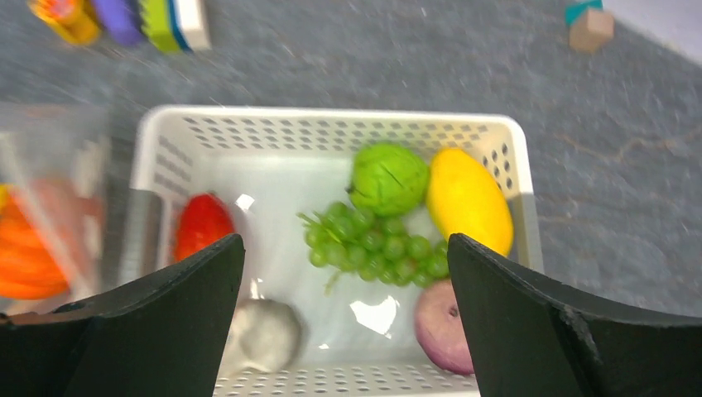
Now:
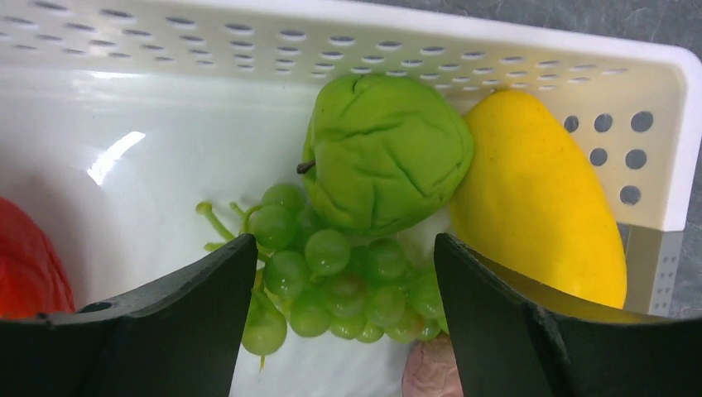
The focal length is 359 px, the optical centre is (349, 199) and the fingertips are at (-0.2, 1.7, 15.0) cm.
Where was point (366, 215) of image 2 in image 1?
[376, 197]
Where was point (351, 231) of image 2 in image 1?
[371, 207]
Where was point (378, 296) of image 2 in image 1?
[389, 241]
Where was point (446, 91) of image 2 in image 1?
[418, 151]
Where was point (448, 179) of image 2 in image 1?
[413, 180]
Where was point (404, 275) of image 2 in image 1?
[402, 232]
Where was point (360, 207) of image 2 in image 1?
[373, 193]
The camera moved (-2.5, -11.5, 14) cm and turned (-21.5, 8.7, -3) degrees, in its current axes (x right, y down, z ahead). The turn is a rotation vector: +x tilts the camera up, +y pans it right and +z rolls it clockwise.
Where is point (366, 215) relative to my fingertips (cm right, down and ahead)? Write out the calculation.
In image 1: (376, 197)
Lens distortion: small
Corrected for the turn = (376, 197) rotated by (21.5, -8.7, 3) degrees = (325, 55)
Parallax in y = 55 - 215 = -160 px
Pixels from centre = 55 - 199 = -144 px
Depth = (focal length * move down - pixels from centre * move ahead) / parallax = (359 * (-11.5) - (-144) * 14) / (-160) = (-4128.5 - (-2016)) / (-160) = -2112.5 / (-160) = 13.2 cm
Right of the camera = (x - centre x) * depth / focal length = (366 - 349) * 13.2 / 359 = 0.6 cm
Down from the camera = (y - centre y) * depth / focal length = (215 - 199) * 13.2 / 359 = 0.6 cm
From the fingertips = (right, down, depth) - fingertips = (0.6, 0.6, 13.2) - (-0.2, 1.7, 15.0) = (0.8, -1.1, -1.8) cm
If I closed now, would that point be between the fingertips? no
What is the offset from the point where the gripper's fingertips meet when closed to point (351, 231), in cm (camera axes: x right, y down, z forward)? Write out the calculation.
In image 1: (371, 207)
Lens distortion: small
Corrected for the turn = (371, 207) rotated by (21.5, -8.7, 3) degrees = (319, 66)
Parallax in y = 66 - 231 = -165 px
Pixels from centre = 66 - 199 = -133 px
Depth = (focal length * move down - pixels from centre * move ahead) / parallax = (359 * (-11.5) - (-133) * 14) / (-165) = (-4128.5 - (-1862)) / (-165) = -2266.5 / (-165) = 13.7 cm
Right of the camera = (x - centre x) * depth / focal length = (351 - 349) * 13.7 / 359 = 0.1 cm
Down from the camera = (y - centre y) * depth / focal length = (231 - 199) * 13.7 / 359 = 1.2 cm
From the fingertips = (right, down, depth) - fingertips = (0.1, 1.2, 13.7) - (-0.2, 1.7, 15.0) = (0.3, -0.5, -1.3) cm
If I closed now, would that point be between the fingertips? maybe
